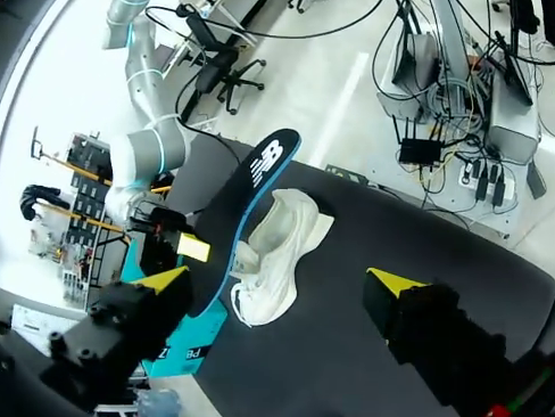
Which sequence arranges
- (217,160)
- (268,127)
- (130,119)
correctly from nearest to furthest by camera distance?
1. (217,160)
2. (268,127)
3. (130,119)

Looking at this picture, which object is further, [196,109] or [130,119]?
[196,109]

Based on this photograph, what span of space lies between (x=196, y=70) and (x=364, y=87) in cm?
253.1

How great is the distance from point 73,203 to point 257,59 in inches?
105.68

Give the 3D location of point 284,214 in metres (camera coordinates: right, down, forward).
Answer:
(0.013, 0.011, 0.420)

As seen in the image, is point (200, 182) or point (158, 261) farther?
point (200, 182)

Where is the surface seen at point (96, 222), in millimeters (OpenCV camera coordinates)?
(-2091, 215, 2192)

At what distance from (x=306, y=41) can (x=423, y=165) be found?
1787 millimetres

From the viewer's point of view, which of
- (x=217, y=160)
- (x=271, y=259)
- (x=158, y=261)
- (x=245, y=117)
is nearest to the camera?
(x=158, y=261)

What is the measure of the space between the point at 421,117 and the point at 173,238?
43.20 inches

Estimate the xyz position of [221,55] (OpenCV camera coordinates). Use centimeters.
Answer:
(-56.3, -150.9, 198.5)

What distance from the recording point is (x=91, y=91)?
2054mm

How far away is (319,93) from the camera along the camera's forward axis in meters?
1.640

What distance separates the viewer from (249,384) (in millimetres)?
456

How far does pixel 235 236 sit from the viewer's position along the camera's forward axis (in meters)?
0.249

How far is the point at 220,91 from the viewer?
249.8 centimetres

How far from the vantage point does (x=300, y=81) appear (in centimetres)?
180.3

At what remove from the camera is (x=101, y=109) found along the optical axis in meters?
2.244

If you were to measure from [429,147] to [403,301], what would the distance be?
1094 mm

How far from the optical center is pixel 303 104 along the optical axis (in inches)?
67.55

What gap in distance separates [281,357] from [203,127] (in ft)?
9.232

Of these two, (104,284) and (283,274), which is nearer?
(283,274)

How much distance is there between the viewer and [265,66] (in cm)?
222.7
